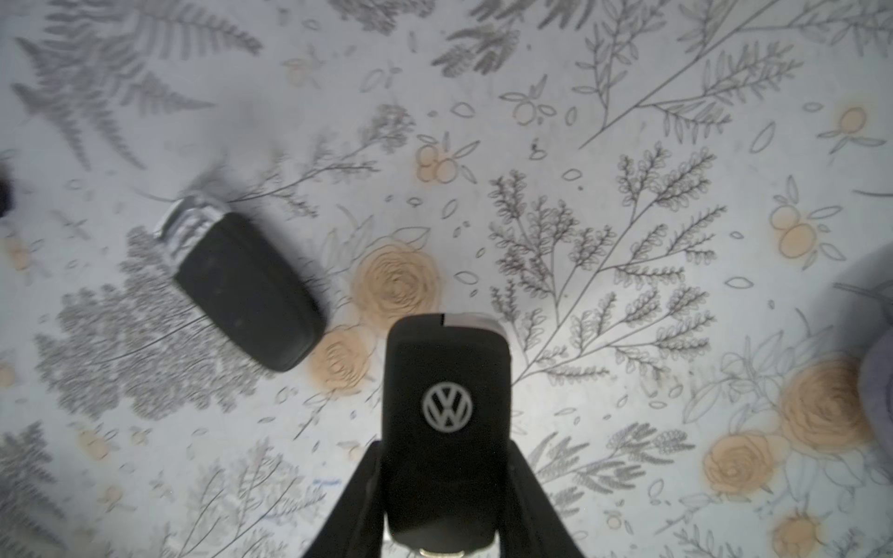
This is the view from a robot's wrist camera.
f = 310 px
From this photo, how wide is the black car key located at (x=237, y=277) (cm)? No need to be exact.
Approx. 4 cm
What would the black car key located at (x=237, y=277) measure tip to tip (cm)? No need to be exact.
Approx. 8 cm
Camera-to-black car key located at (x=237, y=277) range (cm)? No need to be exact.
Approx. 13 cm
